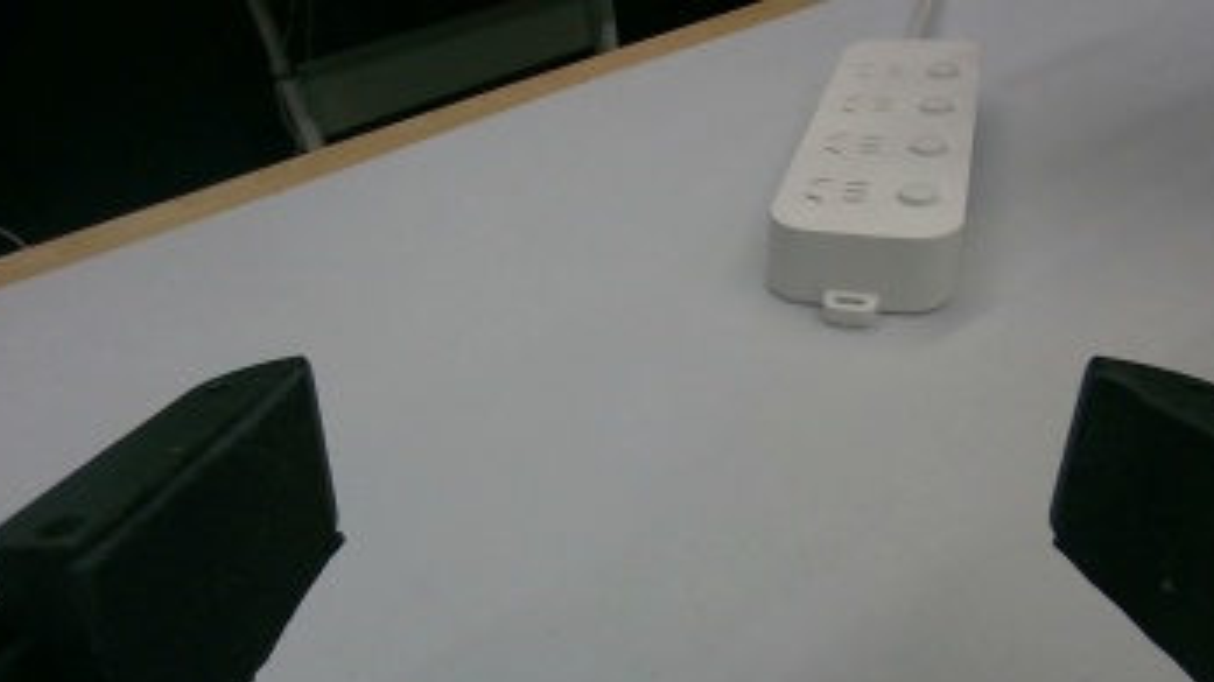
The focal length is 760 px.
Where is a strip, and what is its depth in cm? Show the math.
Position in the image: (876, 173)
Edge pixels: (797, 153), (971, 171)
Apparent size = √((971 − 797)² + (171 − 153)²) = 175 px
True size ≈ 6.8 cm
Depth = focal length × true size ÷ apparent size = 760 × 6.8 ÷ 175 = 29.5 cm
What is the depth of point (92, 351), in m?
0.328
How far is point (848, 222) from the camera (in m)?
0.270
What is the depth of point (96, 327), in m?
0.343
